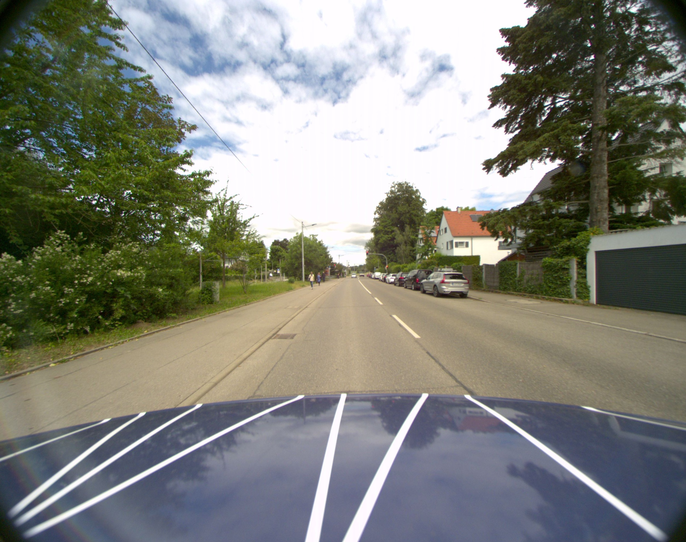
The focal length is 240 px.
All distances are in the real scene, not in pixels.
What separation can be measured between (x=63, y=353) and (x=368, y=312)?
28.5 ft

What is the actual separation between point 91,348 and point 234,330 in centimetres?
292

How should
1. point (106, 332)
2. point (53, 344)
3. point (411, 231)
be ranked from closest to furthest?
point (53, 344) → point (106, 332) → point (411, 231)

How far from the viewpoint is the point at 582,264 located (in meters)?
11.6

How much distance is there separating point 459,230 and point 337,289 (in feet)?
85.0

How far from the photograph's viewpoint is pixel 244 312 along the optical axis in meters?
10.2

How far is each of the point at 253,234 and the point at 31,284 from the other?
44.0 feet

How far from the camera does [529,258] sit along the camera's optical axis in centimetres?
1547

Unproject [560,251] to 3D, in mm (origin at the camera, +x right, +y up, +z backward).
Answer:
(11380, 1173, -12708)

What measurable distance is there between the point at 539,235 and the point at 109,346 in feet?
64.5

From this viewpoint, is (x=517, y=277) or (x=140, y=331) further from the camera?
(x=517, y=277)

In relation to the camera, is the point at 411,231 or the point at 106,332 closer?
the point at 106,332

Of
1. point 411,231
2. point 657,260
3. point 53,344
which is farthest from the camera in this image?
point 411,231

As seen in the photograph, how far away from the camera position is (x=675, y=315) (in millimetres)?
8029

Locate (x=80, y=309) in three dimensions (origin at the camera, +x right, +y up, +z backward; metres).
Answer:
(-6.06, -0.82, -5.54)

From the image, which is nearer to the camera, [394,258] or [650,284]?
[650,284]

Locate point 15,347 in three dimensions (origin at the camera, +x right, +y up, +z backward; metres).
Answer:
(-6.40, -1.44, -4.69)

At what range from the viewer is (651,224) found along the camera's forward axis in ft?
44.0

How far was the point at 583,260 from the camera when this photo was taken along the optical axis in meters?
11.0

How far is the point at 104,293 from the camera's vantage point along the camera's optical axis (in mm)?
6132

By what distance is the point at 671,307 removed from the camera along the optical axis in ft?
26.8

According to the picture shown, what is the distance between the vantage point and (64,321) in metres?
5.44

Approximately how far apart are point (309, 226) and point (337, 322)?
27732mm
